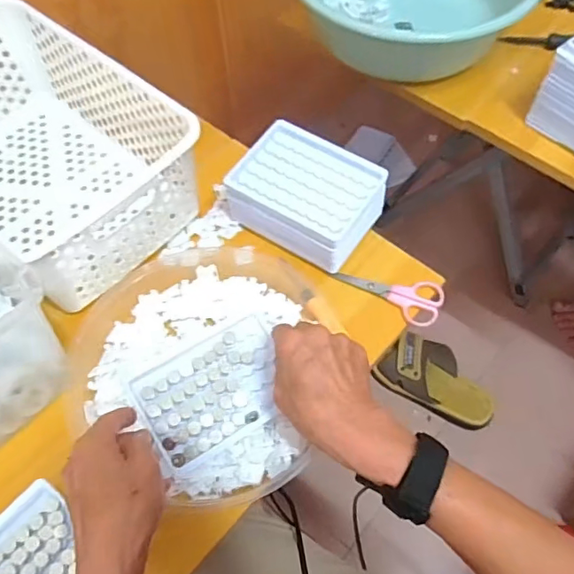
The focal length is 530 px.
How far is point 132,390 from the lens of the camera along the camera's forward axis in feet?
1.468

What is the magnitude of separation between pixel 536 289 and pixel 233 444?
2.844ft

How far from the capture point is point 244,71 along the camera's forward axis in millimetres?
1078

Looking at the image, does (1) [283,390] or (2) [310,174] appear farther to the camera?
(2) [310,174]

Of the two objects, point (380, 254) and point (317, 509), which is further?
point (317, 509)

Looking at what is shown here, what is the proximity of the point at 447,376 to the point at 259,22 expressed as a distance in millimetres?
752

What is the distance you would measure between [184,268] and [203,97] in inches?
23.07

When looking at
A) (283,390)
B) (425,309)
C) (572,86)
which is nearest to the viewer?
(283,390)

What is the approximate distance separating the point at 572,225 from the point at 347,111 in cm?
58.6

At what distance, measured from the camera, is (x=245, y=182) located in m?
0.528

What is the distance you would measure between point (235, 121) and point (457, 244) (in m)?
0.566

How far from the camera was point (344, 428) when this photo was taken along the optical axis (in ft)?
1.154

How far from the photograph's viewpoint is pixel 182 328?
0.503m

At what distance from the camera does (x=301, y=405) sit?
14.33 inches

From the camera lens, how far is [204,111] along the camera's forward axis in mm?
1049

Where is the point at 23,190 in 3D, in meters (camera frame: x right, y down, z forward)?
(-0.291, -0.105, 0.614)

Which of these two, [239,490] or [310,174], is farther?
[310,174]

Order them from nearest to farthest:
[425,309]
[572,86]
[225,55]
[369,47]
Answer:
[425,309], [572,86], [369,47], [225,55]

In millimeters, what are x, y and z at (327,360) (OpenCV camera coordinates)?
(29, 53, 376)

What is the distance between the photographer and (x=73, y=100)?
654 mm

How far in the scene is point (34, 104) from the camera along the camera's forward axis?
26.42 inches

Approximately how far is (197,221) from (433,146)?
90.7cm

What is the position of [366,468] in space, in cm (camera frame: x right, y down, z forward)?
(5.3, 12.1, 34.1)
